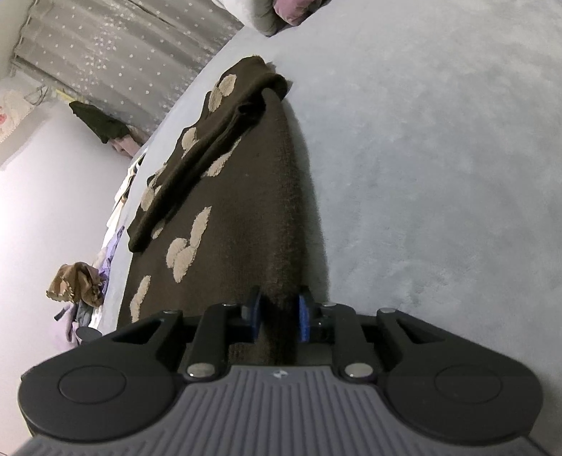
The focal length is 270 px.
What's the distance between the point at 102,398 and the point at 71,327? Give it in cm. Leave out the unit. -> 100.5
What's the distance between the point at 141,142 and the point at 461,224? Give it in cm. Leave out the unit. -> 293.9
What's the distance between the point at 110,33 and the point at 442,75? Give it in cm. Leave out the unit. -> 285.5
